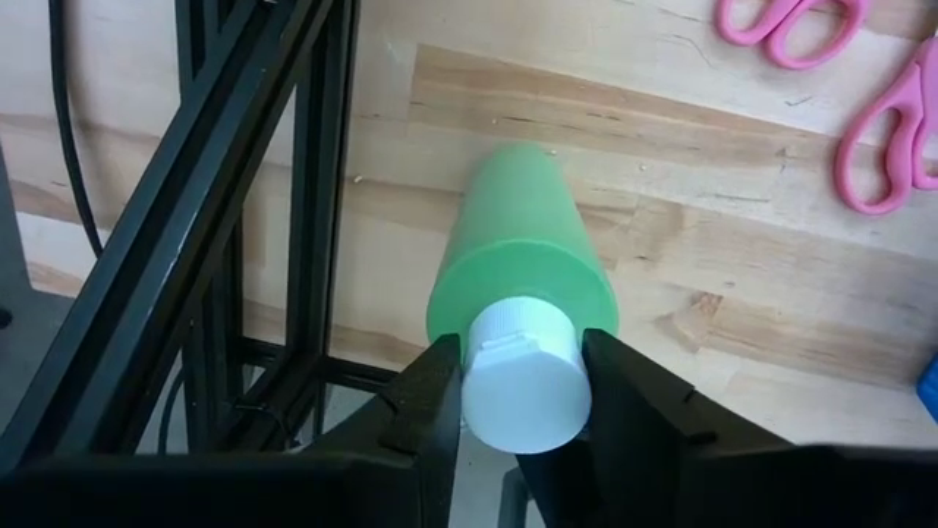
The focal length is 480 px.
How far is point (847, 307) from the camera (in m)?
0.261
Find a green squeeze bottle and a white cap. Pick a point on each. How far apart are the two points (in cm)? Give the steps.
Green squeeze bottle: pixel (522, 291), depth ~ 11.7 cm
White cap: pixel (525, 382), depth ~ 9.6 cm
Gap in the image plane ~ 1.7 cm
Depth gap = 11.7 - 9.6 = 2.1 cm
Total distance = sqrt(gap in the image plane**2 + depth gap**2) = sqrt(1.7**2 + 2.1**2) = 2.7 cm
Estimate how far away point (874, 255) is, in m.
0.247
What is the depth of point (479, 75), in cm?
22.9
